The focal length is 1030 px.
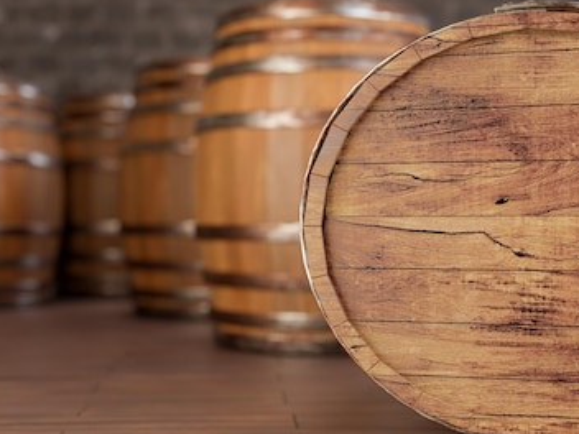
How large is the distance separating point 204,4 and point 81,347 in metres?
3.21

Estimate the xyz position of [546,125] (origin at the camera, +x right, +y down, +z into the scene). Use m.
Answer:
(0.38, -0.13, 1.51)

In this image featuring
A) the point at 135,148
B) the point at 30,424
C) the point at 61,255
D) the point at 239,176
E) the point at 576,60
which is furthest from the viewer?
the point at 61,255

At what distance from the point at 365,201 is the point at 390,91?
17cm

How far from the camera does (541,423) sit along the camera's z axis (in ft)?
4.89

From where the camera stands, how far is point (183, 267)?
3477 millimetres

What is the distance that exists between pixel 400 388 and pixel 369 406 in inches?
16.3

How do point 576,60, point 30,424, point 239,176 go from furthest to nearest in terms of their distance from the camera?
point 239,176, point 30,424, point 576,60

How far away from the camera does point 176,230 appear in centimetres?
347

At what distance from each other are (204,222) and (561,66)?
4.69ft

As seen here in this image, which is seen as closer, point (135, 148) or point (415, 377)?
point (415, 377)

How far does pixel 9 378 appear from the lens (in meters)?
2.29

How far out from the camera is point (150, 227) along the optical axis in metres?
3.52

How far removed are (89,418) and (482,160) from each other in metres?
0.85

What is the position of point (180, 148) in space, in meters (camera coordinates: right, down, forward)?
(-0.37, -0.23, 3.49)

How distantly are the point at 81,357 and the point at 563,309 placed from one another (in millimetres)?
1493

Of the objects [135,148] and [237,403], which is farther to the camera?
[135,148]

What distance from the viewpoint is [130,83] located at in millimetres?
5598

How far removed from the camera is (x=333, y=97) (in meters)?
2.60

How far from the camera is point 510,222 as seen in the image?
1.52 m

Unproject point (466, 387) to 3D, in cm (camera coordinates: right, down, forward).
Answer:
(26, 25, 153)

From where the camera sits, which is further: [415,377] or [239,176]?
[239,176]

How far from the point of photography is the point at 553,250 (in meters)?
1.50
